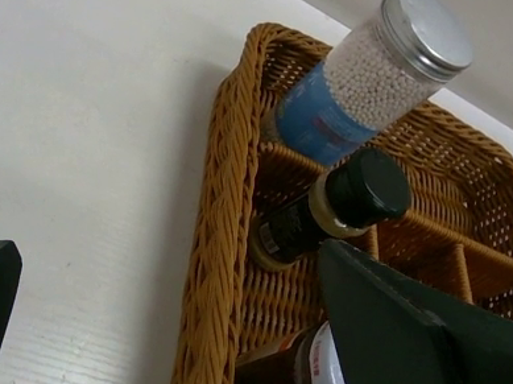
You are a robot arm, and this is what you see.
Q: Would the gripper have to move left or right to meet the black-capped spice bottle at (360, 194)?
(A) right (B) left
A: A
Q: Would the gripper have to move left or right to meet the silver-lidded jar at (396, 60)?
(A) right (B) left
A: A
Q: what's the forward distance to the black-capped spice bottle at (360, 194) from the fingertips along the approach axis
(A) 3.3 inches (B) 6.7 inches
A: A
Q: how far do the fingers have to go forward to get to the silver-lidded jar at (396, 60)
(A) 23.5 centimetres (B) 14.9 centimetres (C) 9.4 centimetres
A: B
